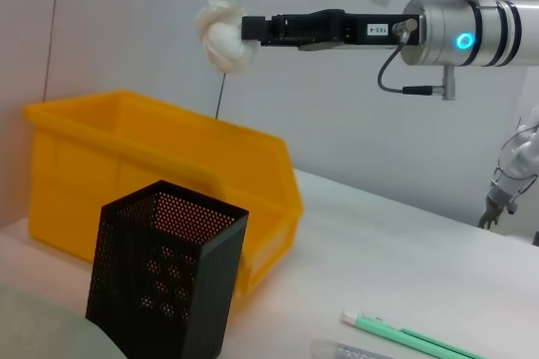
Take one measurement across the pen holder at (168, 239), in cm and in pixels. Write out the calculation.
Real span ≈ 9.5 cm
Edges: (94, 260), (233, 286)
Span in pixels = √((233 − 94)² + (286 − 260)²) = 141 px
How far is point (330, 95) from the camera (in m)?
0.87
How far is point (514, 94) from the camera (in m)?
0.79
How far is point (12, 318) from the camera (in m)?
0.35
